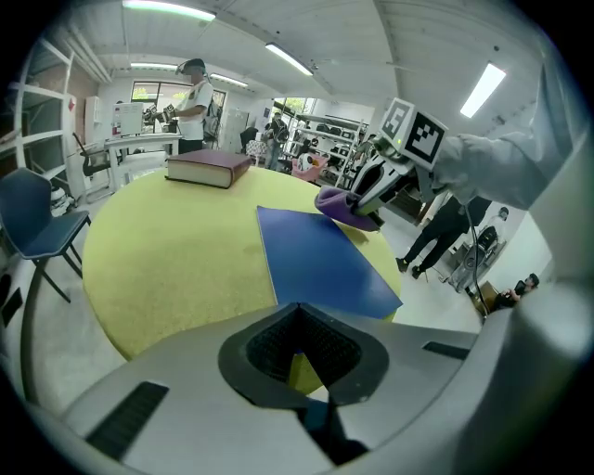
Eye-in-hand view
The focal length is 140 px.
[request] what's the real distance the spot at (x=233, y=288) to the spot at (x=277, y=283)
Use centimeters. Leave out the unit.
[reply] 4.3
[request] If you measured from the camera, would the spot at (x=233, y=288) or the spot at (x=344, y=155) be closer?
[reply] spot at (x=233, y=288)
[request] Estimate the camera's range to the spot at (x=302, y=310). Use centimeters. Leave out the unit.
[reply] 9.9
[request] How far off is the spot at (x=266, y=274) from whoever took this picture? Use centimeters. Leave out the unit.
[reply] 14.0
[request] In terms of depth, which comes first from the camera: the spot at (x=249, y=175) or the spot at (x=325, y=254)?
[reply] spot at (x=325, y=254)
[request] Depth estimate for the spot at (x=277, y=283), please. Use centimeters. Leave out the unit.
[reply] 13.5
